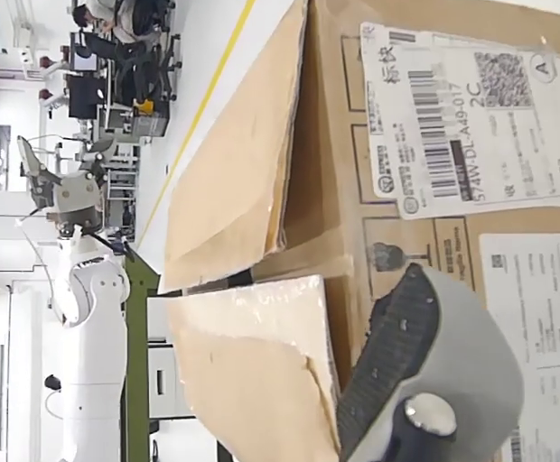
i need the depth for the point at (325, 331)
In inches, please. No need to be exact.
Somewhere near 7 inches.
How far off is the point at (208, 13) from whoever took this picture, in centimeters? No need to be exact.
292 centimeters from the camera.
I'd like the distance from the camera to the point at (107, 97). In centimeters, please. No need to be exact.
Estimated at 378 centimeters.
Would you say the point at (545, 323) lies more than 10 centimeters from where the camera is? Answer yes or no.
Yes
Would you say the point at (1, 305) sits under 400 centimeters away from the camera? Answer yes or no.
No
